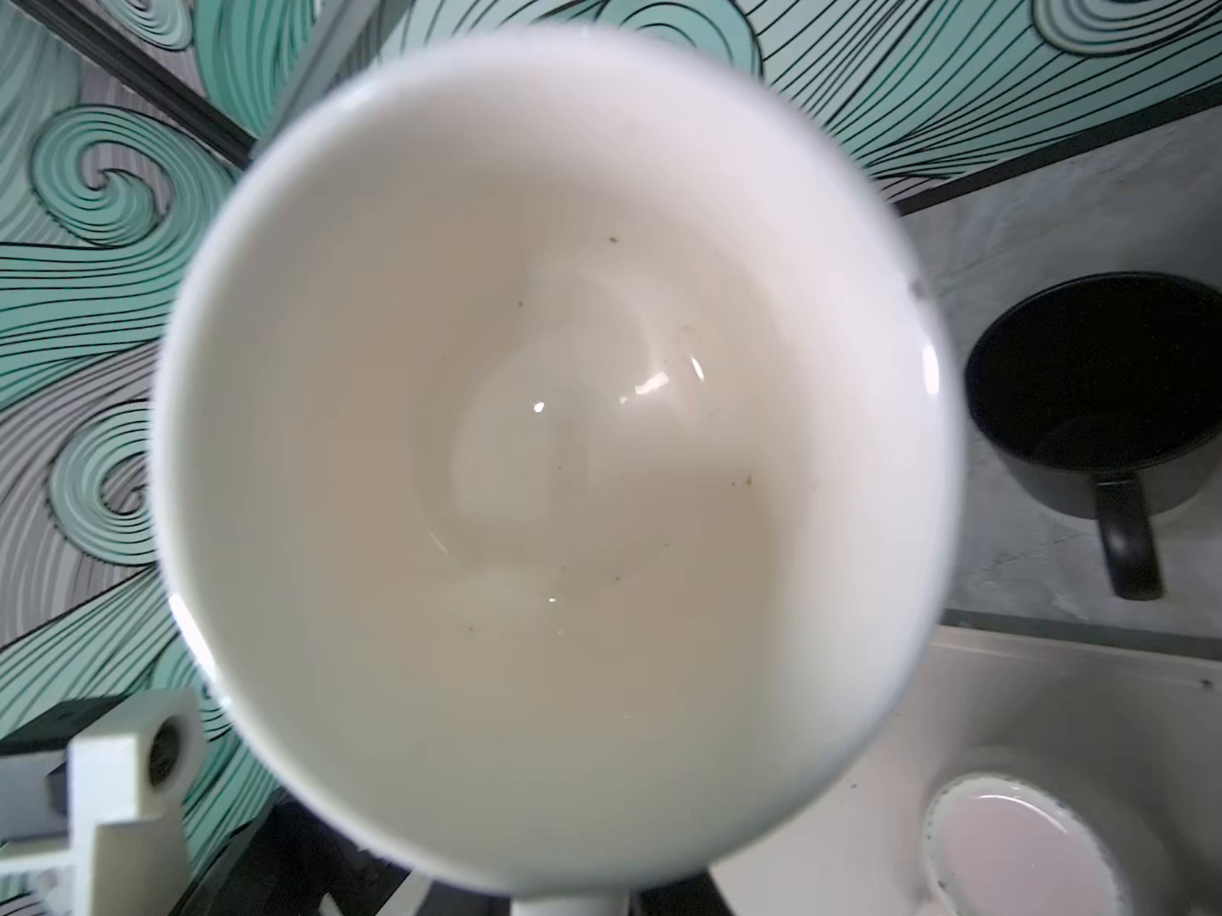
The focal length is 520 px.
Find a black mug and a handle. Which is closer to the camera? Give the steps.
Black mug: pixel (1114, 376), depth ≈ 25.8 cm
Handle: pixel (1125, 529), depth ≈ 20.3 cm
Compare the depths: 20.3 < 25.8
Closer to the camera: handle
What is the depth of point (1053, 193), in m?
0.357
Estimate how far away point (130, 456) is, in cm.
54.9
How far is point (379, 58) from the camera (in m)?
0.493
